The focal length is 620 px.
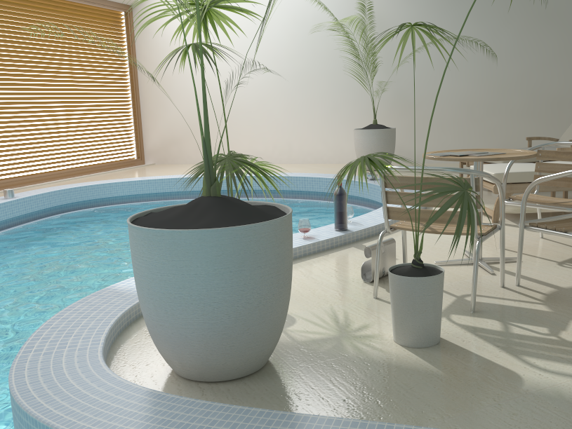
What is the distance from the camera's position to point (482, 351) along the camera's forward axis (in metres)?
2.63

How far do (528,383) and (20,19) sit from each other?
31.5ft

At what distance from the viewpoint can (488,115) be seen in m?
9.88

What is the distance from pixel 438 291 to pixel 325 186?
5766mm

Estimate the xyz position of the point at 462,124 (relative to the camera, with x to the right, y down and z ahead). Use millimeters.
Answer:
(2884, -1471, 10053)

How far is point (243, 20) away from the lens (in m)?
11.1

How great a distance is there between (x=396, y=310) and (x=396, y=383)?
1.35ft

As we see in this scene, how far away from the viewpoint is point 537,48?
31.0 ft

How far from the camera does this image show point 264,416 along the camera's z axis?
79.4 inches

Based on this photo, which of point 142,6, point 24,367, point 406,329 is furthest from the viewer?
point 142,6

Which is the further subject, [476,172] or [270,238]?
[476,172]

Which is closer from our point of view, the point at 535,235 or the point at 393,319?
the point at 393,319

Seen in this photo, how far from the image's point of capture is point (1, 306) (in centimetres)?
444

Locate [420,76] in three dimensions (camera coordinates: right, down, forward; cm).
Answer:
(221, -228, 1016)

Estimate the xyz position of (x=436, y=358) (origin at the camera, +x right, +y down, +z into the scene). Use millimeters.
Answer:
(631, 603, 2584)

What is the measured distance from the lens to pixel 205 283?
2257mm

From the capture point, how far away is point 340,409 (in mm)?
2200

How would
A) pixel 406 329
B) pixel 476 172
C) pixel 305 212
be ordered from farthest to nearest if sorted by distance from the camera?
pixel 305 212 → pixel 476 172 → pixel 406 329

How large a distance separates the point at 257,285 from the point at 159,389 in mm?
574

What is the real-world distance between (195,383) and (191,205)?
703 millimetres

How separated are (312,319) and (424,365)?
75 cm

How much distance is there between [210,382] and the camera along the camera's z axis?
247 cm

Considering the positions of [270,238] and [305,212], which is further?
[305,212]
